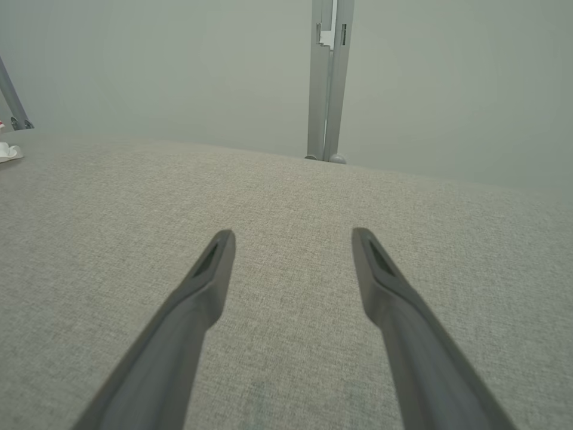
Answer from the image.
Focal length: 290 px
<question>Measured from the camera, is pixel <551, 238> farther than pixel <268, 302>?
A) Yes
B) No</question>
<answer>A</answer>
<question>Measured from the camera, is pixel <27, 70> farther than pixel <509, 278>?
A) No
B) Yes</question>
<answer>B</answer>
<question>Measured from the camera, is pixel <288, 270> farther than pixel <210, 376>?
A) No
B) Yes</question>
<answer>B</answer>
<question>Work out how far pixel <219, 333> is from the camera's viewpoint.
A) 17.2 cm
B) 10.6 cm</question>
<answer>A</answer>
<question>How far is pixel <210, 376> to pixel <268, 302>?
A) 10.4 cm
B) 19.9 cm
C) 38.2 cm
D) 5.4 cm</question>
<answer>D</answer>
